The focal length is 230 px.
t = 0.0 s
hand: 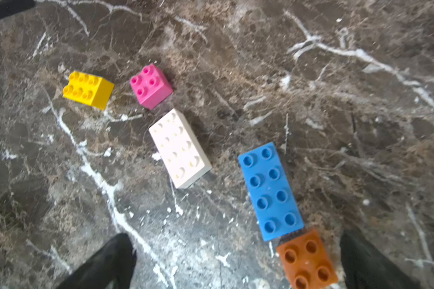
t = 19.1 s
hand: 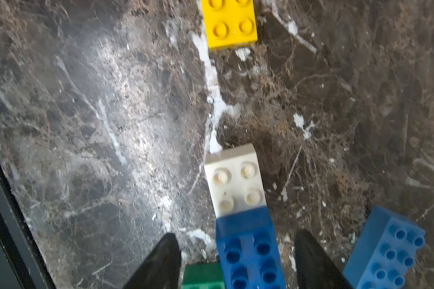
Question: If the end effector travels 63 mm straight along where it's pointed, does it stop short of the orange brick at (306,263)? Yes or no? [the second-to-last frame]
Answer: No

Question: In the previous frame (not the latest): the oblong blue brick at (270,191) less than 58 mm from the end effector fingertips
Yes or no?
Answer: No

